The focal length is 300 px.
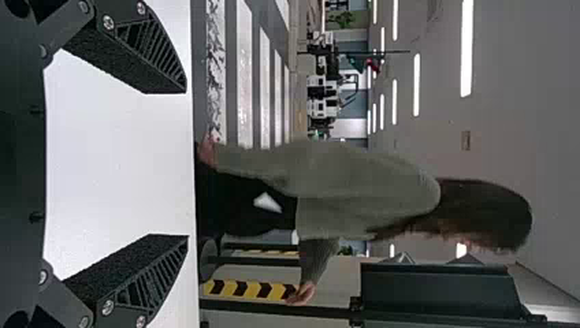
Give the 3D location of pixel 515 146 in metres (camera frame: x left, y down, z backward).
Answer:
(-2.066, -0.149, -2.763)

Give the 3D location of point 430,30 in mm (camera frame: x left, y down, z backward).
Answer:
(-2419, -2362, -5269)

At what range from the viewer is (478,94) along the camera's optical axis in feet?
11.482

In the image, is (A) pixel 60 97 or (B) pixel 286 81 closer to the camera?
(A) pixel 60 97

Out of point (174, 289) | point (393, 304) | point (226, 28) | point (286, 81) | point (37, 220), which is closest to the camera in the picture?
point (37, 220)

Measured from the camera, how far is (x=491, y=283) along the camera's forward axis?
4.584ft

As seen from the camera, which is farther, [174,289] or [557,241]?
[557,241]

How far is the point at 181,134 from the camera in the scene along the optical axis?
1.868 feet

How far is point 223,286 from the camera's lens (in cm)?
232.0

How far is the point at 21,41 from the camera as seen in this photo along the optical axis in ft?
0.350

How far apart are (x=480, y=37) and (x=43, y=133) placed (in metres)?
4.292

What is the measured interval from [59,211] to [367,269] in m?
1.446

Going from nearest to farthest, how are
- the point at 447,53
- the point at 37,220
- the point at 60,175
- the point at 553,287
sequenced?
the point at 37,220 → the point at 60,175 → the point at 553,287 → the point at 447,53

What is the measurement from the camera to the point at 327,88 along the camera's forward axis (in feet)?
31.314

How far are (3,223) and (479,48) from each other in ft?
14.059

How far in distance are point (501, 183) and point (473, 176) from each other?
60.7 cm

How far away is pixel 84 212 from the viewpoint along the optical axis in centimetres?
34.9

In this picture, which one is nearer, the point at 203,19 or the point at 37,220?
the point at 37,220

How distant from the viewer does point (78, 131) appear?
1.124 feet

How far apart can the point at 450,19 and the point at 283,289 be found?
4.440m

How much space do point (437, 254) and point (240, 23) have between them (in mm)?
4477

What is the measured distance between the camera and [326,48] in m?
8.646

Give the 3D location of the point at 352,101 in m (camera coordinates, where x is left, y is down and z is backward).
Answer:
(-2.014, -2.138, -10.414)
